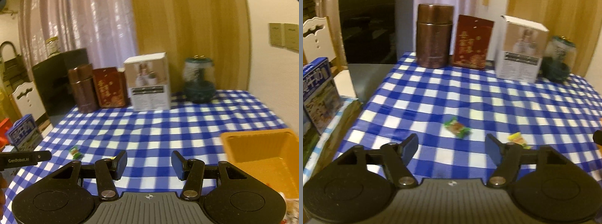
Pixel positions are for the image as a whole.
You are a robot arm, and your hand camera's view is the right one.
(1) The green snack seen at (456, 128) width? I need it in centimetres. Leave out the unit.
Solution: 2.4
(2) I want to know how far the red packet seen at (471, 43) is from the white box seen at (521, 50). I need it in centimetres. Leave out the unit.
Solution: 15.0
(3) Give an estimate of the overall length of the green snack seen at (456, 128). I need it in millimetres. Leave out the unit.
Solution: 46
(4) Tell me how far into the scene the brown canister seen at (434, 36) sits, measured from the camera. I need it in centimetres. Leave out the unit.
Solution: 41.8
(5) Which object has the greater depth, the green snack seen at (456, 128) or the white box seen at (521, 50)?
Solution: white box
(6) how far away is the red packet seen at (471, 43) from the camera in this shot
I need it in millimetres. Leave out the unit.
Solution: 440
